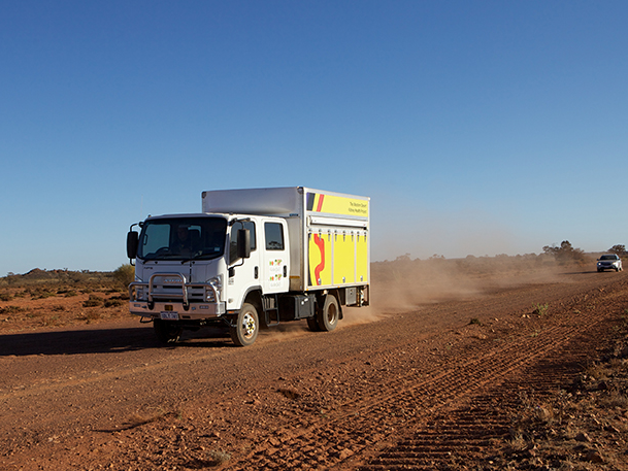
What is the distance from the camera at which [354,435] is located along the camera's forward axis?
633 cm

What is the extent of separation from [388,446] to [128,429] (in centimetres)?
306

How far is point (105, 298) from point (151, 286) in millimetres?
23945

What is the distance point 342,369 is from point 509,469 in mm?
5385

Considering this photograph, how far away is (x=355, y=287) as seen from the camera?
59.0ft

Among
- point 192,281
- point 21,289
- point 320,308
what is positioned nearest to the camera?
point 192,281

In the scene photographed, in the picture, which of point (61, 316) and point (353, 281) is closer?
point (353, 281)

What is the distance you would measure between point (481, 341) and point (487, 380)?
4611 millimetres

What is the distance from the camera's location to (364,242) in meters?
18.1

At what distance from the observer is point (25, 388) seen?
364 inches

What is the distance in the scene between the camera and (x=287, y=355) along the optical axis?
11.9 meters

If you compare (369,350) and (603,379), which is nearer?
(603,379)

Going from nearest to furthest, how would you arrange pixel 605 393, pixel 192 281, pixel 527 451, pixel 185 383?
1. pixel 527 451
2. pixel 605 393
3. pixel 185 383
4. pixel 192 281

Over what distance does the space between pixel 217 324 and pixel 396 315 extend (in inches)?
389

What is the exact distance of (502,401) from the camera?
7.66 m

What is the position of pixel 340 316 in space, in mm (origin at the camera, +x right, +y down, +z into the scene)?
(829, 2505, 17011)

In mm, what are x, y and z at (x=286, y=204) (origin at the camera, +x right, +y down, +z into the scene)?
(-732, -819, 14750)

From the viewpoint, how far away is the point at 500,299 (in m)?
27.0

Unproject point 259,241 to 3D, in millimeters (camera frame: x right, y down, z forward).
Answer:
(-1303, 150, 13344)

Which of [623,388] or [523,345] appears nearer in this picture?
[623,388]

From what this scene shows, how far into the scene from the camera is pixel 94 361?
11.7m

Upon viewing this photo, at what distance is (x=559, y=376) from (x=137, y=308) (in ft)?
29.1

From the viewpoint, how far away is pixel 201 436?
20.8 ft
